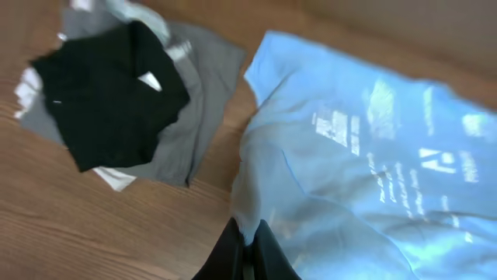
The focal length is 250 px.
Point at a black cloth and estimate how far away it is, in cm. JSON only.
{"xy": [111, 112], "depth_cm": 37.4}
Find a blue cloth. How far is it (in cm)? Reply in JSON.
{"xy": [365, 179], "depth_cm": 42.8}
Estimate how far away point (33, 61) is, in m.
0.366
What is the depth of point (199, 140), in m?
0.437
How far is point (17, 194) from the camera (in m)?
0.446
